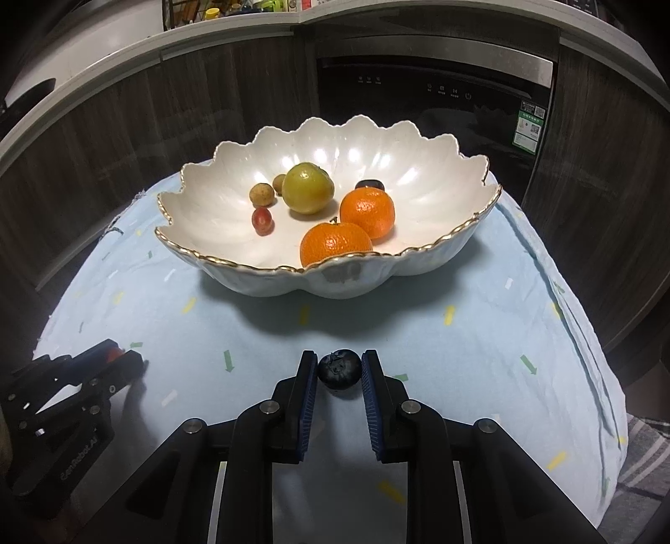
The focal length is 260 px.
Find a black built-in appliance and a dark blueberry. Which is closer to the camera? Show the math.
Black built-in appliance: at (436, 96), depth ≈ 36.1 cm
Dark blueberry: at (339, 369), depth ≈ 11.8 cm
Depths: 11.8 < 36.1
Closer: dark blueberry
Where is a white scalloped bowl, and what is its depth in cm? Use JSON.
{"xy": [235, 276], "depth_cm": 11.6}
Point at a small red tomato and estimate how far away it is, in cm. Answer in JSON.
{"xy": [262, 221], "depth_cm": 21.3}
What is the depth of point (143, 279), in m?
0.20
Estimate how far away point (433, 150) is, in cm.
23.2
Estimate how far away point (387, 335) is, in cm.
15.4
